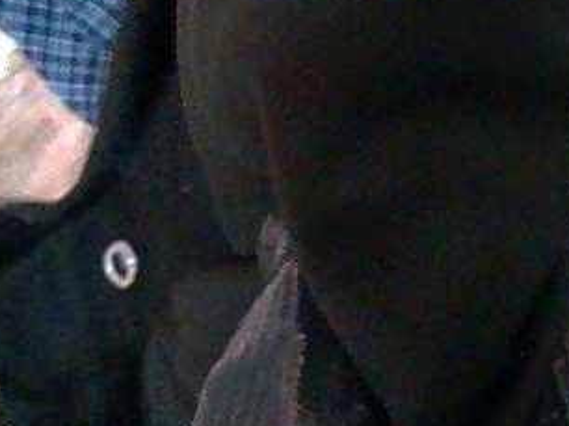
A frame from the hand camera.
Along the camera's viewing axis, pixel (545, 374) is 60 millimeters out.
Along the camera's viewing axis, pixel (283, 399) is 59 millimeters out.
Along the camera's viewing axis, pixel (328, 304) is 63 millimeters out.
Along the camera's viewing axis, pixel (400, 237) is 58 millimeters out.
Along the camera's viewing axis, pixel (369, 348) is 61 millimeters out.
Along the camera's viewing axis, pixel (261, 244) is 95 millimeters out.
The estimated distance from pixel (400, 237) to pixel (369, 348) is 10 millimeters.
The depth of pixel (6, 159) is 1079 millimeters.
